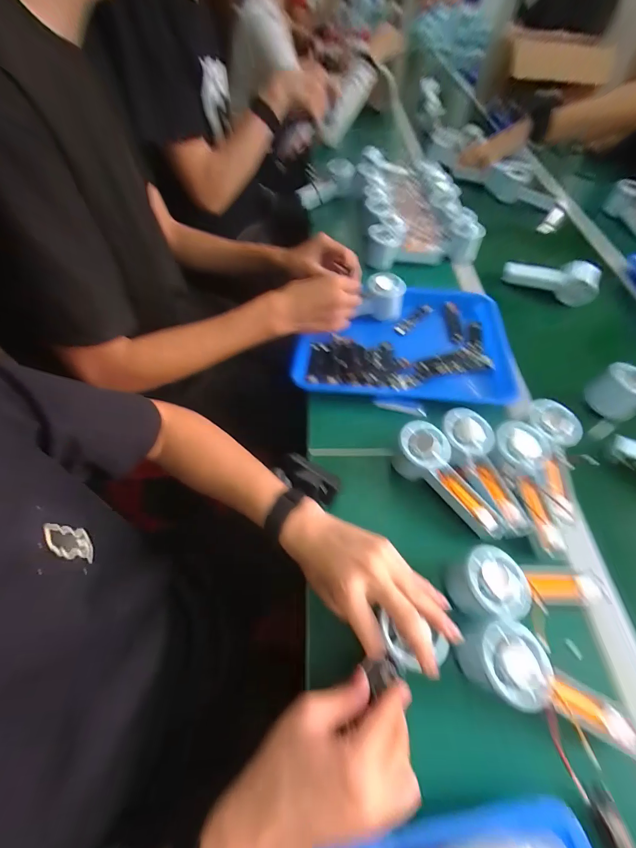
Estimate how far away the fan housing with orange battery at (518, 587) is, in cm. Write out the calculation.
Edges: (454, 561), (589, 603)
Real size ≈ 14.5 cm
Apparent size = √((589 − 454)² + (603 − 561)²) = 141 px
Focal length ≈ 330 px
Distance from the camera = focal length × real size / apparent size = 330 × 14.5 / 141 = 33.9 cm
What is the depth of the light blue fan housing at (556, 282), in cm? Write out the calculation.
Edges: (502, 281), (600, 281)
Real size ≈ 18.4 cm
Apparent size = 600 − 502 = 98 px
Distance from the camera = focal length × real size / apparent size = 330 × 18.4 / 98 = 62.0 cm
